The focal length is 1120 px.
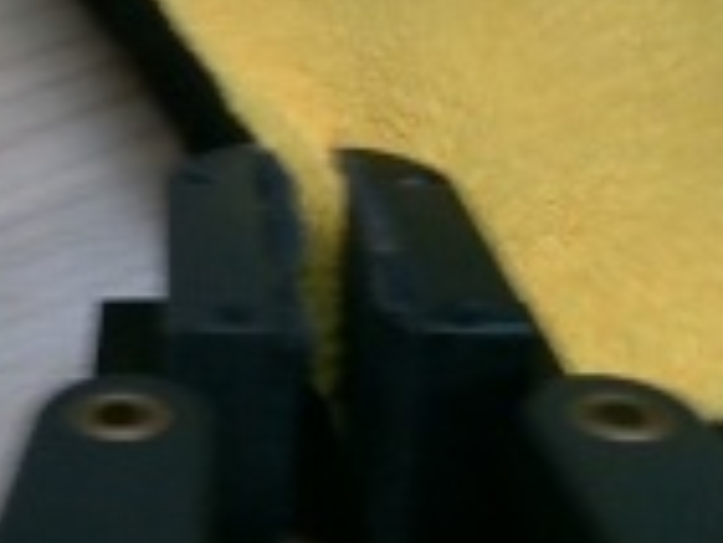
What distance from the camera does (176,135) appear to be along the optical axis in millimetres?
114

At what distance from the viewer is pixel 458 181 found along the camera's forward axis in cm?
10.9

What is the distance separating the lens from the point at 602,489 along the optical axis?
0.068 metres

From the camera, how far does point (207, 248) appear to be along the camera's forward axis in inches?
3.35

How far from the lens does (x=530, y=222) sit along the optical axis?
109 millimetres

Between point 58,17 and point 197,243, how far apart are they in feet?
0.169

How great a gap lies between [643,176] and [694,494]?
5.3 centimetres

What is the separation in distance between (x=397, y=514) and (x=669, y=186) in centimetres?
5.0

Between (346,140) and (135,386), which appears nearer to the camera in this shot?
(135,386)

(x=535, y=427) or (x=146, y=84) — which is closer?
(x=535, y=427)

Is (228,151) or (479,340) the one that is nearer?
(479,340)

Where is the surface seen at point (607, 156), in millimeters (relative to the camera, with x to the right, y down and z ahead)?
(24, -12, 115)

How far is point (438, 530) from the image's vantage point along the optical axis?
0.268ft

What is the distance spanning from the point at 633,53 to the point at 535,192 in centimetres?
2.2

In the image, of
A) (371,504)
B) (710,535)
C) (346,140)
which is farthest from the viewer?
(346,140)

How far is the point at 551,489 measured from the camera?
0.231 feet

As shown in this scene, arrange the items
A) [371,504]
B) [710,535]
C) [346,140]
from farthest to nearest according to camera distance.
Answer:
[346,140] > [371,504] > [710,535]

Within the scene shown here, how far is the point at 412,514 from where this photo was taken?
8.1 cm

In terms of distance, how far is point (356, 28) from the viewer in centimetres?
11.5

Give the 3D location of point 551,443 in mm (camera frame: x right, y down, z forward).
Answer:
(11, 11, 72)

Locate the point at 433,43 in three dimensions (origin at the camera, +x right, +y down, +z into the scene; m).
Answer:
(0.007, -0.024, 0.117)

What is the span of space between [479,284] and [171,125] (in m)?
0.045
